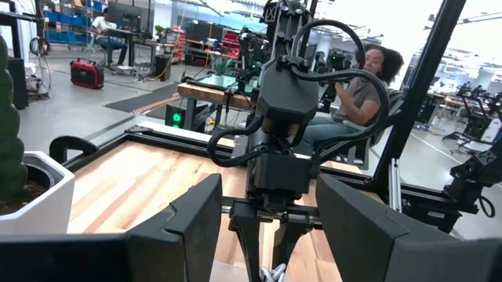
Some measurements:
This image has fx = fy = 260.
Q: To get my fingers lined up with the white pot near x=42, y=218, which way and how far do I move sideways, in inches?
A: The left/right gap between the gripper fingers and the white pot near x=42, y=218 measures 8.6 inches to the left.
Q: Tool tip moves 2 inches along its heading. Still short of the white pot near x=42, y=218 afterwards? True or false?
A: true
